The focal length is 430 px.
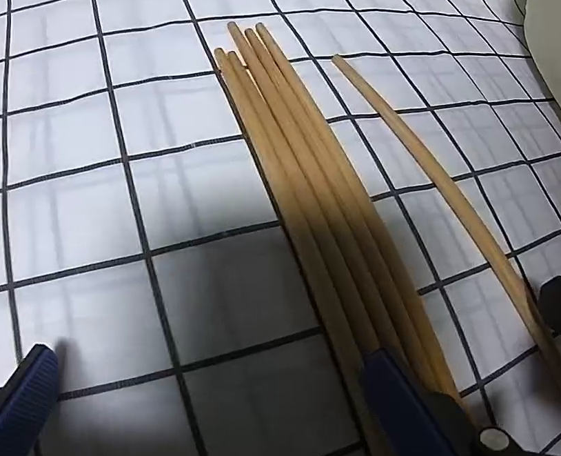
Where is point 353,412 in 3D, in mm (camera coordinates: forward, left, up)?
(119, -24, -56)

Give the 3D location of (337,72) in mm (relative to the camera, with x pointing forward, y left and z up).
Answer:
(188, -28, 72)

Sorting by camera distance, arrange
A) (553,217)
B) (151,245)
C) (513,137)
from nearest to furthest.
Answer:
(151,245)
(553,217)
(513,137)

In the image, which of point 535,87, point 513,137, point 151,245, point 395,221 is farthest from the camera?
point 535,87

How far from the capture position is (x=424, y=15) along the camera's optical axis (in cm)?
23.6

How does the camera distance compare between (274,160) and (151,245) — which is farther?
(274,160)

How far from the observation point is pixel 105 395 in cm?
10.7

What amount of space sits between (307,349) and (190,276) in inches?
1.69

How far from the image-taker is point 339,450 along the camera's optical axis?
113 mm

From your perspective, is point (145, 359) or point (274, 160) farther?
point (274, 160)

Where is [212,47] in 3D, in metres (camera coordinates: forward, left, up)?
(0.181, 0.029, 0.083)

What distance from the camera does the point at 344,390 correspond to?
0.400 feet

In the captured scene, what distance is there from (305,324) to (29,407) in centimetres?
8.4

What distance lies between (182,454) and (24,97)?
6.00 inches

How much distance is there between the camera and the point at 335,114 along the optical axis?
174mm

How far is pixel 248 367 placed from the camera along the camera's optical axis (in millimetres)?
120

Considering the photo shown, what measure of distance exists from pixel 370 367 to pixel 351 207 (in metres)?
0.060

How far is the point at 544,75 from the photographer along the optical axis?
0.727 feet

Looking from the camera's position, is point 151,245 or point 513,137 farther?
point 513,137

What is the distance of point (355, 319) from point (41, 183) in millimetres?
119

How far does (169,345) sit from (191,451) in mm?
32

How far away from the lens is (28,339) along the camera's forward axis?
108 mm

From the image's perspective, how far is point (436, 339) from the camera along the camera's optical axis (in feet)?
0.438
